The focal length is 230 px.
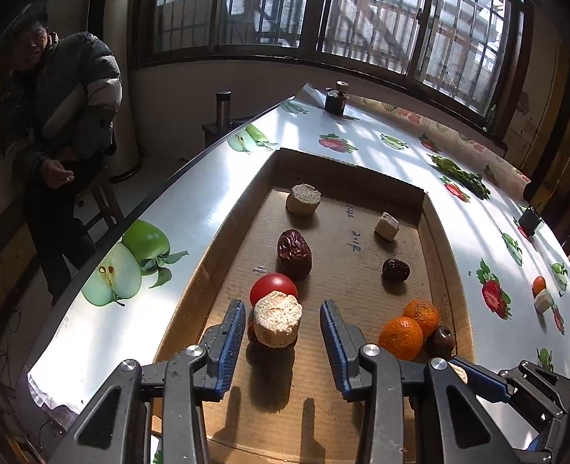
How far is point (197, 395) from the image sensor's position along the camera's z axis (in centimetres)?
5.9

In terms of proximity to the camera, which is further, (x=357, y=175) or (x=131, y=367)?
(x=357, y=175)

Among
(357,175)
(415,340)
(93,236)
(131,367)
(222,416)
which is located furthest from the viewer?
(93,236)

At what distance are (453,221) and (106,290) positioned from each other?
437 millimetres

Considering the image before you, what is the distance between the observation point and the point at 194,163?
0.835ft

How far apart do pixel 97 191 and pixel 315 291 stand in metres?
1.34

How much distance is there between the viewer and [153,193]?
214mm

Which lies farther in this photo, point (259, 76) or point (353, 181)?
point (259, 76)

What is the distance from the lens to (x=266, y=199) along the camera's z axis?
25.7 centimetres

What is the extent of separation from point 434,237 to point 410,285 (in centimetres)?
6.9

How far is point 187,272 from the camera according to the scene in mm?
178

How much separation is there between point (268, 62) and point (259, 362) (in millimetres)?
1417

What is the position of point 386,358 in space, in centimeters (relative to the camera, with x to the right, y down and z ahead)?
(3.7, 4.4, 6.8)

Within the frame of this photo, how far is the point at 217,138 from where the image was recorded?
1.06 metres

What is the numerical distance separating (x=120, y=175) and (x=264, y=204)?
1.80 metres

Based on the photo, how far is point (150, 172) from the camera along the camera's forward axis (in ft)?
5.15

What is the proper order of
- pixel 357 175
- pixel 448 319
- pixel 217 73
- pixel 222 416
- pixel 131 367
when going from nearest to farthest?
pixel 131 367 < pixel 222 416 < pixel 448 319 < pixel 357 175 < pixel 217 73

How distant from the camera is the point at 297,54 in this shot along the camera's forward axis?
1.11 meters

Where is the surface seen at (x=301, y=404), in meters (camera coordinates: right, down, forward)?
(0.011, 0.108, 0.117)

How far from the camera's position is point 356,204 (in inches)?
10.71

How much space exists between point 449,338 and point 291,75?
1.37 m

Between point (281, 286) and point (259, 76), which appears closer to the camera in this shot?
point (281, 286)

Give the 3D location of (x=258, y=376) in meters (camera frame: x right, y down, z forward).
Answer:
(-0.017, 0.093, 0.128)
